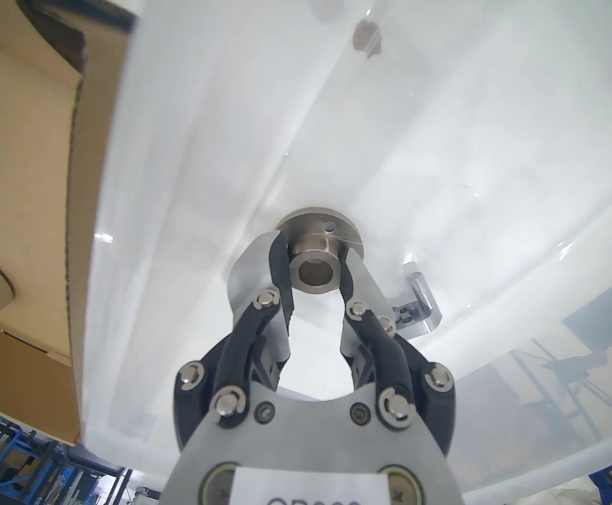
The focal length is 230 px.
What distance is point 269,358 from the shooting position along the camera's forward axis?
0.09m

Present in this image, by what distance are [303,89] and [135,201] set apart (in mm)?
111

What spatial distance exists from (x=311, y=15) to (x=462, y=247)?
0.14m

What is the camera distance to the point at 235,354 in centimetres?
7.6

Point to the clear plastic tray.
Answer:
(430, 143)

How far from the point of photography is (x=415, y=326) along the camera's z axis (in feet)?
0.47

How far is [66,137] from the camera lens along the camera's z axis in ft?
0.37

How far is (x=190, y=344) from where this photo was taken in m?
0.20

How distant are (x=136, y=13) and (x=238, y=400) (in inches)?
5.89

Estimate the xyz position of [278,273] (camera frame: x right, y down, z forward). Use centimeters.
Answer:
(-1.2, 0.9, 10.7)

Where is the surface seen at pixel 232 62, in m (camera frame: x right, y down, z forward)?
(-0.031, -0.081, 0.093)

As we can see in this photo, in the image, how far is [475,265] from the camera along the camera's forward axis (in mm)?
144

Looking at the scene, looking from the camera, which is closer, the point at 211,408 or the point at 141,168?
the point at 211,408

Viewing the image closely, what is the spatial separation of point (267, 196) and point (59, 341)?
0.27m

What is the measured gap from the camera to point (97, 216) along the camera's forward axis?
135 mm

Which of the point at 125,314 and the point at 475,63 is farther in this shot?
the point at 125,314

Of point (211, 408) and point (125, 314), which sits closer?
point (211, 408)

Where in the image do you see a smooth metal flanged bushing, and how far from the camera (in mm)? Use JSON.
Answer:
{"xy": [315, 269], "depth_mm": 130}

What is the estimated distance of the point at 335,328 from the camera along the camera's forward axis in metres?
0.18
